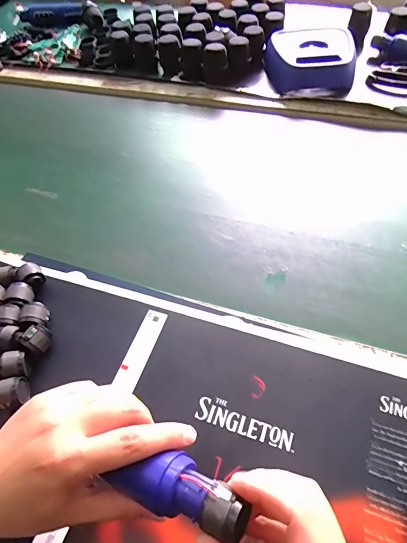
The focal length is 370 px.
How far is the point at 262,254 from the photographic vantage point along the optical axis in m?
0.47

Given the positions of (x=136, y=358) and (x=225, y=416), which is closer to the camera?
(x=225, y=416)

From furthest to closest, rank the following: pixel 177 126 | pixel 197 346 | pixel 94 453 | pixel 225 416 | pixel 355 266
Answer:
pixel 177 126
pixel 355 266
pixel 197 346
pixel 225 416
pixel 94 453

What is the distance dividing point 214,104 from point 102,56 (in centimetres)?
31.4

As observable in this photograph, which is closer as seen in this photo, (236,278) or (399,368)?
(399,368)

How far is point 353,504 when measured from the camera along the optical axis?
1.001 feet

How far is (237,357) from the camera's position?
1.245ft

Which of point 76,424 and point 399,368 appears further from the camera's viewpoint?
point 399,368

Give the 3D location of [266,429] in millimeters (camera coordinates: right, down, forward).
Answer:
(59, 146, 343)

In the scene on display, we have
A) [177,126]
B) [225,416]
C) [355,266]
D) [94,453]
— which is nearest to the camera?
[94,453]

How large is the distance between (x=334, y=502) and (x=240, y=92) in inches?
25.44

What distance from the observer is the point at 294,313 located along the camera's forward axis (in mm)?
425

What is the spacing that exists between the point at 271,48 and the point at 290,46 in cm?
3.7

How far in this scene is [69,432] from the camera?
24.5 cm

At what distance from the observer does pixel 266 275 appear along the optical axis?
17.87 inches

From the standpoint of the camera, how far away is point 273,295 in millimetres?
441

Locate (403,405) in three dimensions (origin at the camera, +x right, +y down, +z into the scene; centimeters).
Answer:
(18.7, 12.5, 34.5)

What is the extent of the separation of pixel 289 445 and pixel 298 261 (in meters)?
0.22

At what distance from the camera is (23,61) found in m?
0.83

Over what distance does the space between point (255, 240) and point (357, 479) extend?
28.2 centimetres

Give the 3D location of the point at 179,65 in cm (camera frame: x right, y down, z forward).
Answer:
(-4.7, -39.9, 71.8)

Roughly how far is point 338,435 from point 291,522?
0.16 m

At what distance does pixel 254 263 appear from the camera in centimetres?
46.3
